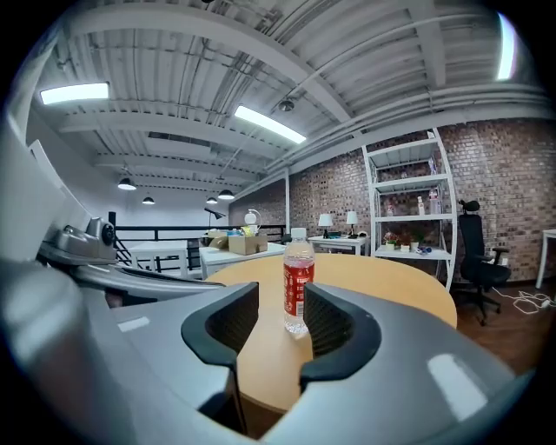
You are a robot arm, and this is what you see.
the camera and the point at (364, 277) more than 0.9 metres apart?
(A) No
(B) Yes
A
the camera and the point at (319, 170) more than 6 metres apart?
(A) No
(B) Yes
A
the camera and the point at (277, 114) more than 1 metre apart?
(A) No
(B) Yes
B
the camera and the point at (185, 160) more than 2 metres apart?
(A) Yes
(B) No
A
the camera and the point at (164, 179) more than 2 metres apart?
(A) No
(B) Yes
B
